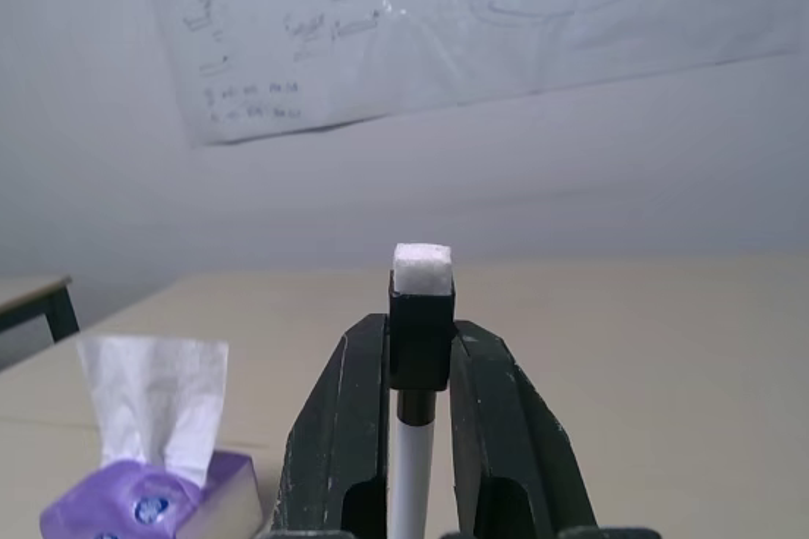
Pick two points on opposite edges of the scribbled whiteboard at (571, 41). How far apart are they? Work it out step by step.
Actual size ≈ 148.1 cm
Opposite edges: (164, 41), (799, 41)
Size in pixels = 799 - 164 = 635 px
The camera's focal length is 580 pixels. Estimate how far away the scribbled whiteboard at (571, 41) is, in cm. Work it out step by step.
Depth = focal length * actual size / size in pixels = 580 * 148.1 / 635 = 135.3 cm
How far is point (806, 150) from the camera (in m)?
1.21
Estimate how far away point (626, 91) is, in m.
1.28
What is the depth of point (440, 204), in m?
1.49
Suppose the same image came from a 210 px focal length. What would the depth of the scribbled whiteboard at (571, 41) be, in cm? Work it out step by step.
Depth = focal length * actual size / size in pixels = 210 * 148.1 / 635 = 49.0 cm
